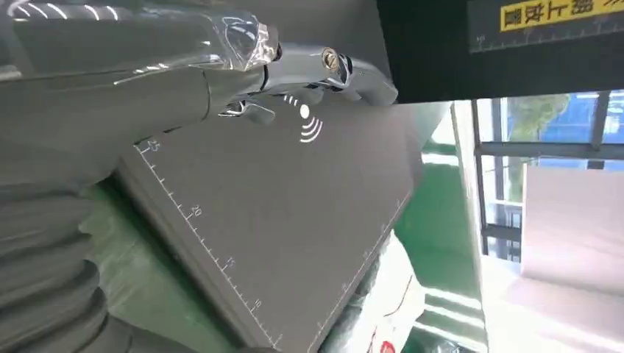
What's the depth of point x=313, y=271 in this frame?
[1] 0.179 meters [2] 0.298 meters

2

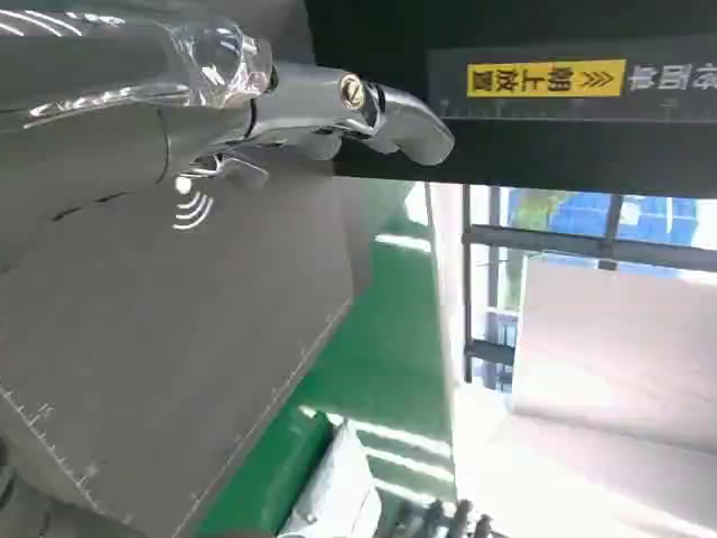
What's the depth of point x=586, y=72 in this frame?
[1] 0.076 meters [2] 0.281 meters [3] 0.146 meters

2

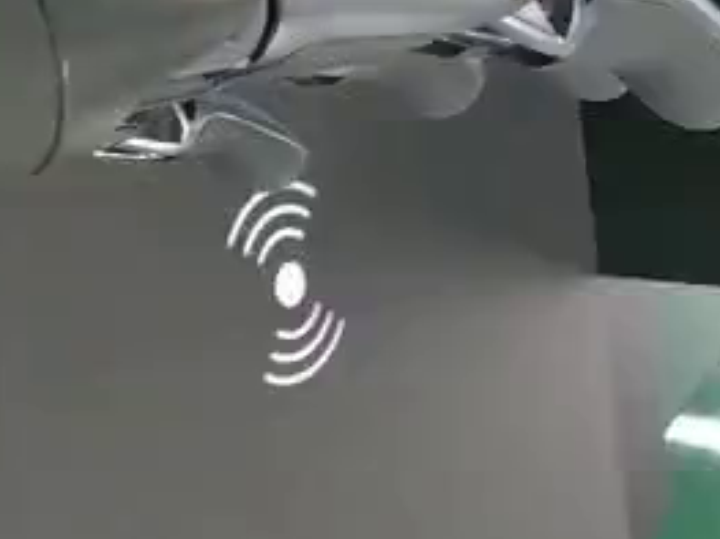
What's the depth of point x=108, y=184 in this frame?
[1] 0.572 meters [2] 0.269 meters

2

